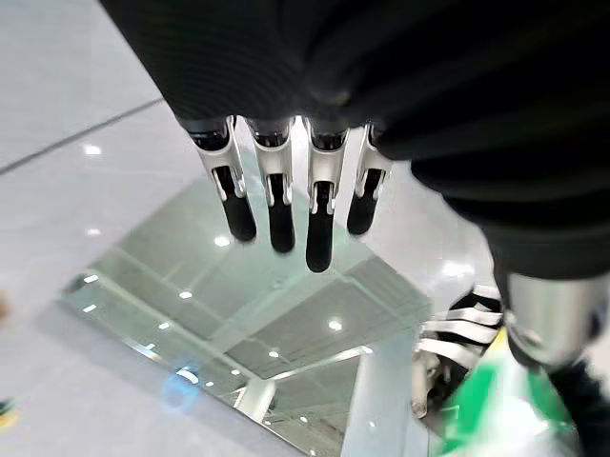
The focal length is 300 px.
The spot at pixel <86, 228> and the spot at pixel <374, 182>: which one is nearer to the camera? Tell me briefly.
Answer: Looks like the spot at pixel <374, 182>.
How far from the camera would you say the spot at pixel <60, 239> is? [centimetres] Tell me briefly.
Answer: Estimated at 49.7 cm.
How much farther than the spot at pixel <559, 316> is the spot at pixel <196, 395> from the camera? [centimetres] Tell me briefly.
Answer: 37.1 cm, approximately.
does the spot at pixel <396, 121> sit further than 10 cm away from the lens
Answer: No
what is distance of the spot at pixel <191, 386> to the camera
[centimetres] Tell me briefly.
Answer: Maybe 50.2 cm.
